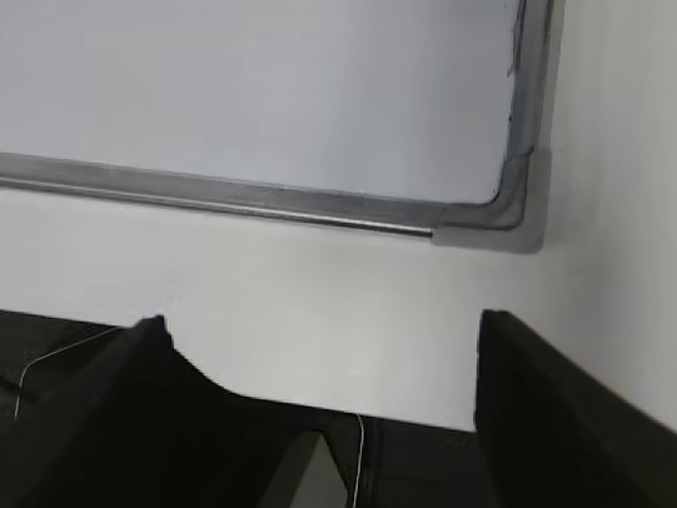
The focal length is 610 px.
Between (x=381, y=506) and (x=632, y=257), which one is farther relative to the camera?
(x=381, y=506)

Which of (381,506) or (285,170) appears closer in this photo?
(285,170)

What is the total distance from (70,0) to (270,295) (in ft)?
0.595

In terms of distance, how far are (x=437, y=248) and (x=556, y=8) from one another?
12.2 cm

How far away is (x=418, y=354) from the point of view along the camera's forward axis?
293 millimetres

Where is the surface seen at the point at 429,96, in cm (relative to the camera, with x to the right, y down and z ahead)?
(4.3, -7.4, 28.5)

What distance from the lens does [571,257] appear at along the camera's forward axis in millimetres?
284

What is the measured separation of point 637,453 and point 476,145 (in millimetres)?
222

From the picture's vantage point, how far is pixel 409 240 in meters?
0.292

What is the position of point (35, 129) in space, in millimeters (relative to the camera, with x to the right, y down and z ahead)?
(-154, -63, 308)

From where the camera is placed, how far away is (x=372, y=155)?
289 millimetres

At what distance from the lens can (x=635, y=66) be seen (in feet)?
0.919

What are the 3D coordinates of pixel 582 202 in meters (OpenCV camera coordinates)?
(0.111, -0.024, 0.284)

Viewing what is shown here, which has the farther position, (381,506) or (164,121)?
(381,506)

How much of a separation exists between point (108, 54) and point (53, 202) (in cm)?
8.0

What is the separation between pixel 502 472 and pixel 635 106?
0.228 metres

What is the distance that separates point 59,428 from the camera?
0.081 m

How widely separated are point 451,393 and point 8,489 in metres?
0.243

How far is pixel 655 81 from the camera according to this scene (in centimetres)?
27.9

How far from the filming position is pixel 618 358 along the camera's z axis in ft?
0.927

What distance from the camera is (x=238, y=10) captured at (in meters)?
0.296
